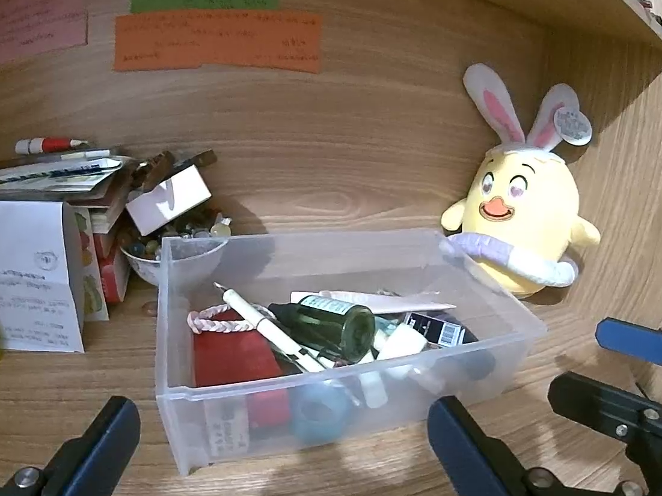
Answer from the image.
**Turning the picture a quarter turn clockwise, is the yellow chick plush then below or above the dark green bottle located at 336,328?
A. below
B. above**
A. below

**If you crop this photo a little at a time from the top edge, which of the yellow chick plush or the dark green bottle located at 336,328 gets cut off first?
A. the yellow chick plush
B. the dark green bottle**
A. the yellow chick plush

**If I poke the right side of the dark green bottle located at 336,328, as seen in the image, does it move closer to the yellow chick plush?
A. no
B. yes**
A. no

